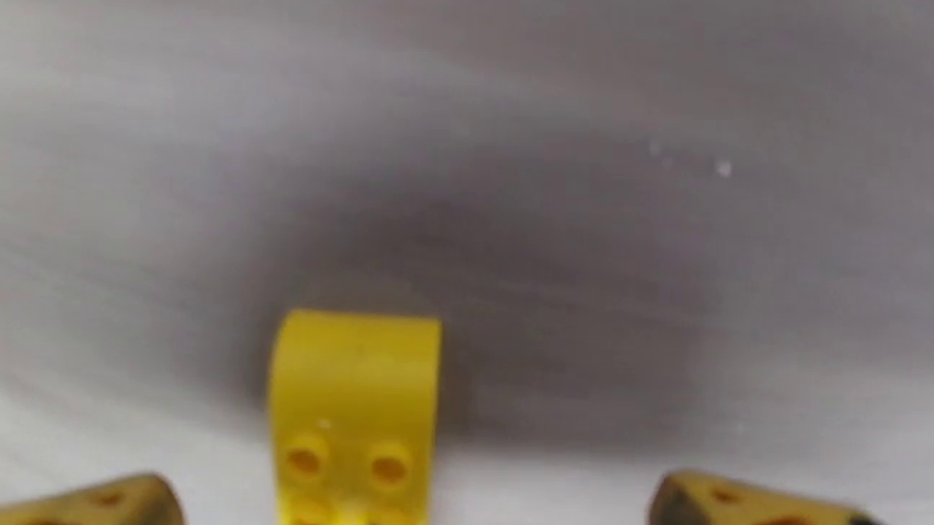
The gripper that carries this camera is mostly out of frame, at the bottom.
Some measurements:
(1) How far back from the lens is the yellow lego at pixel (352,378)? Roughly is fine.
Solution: about 11 centimeters
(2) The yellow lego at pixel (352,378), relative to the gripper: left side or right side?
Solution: left
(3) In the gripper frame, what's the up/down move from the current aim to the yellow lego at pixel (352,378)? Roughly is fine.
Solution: up by 1 centimeter
